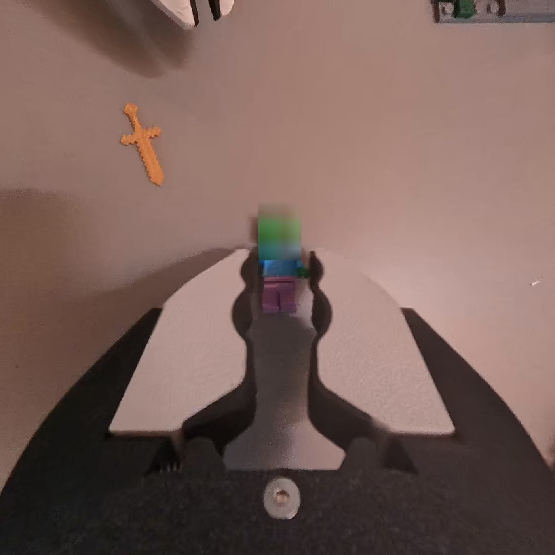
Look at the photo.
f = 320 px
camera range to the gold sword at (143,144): 14.0 cm
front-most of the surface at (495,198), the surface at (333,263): The surface at (333,263)
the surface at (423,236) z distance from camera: 15.9 cm
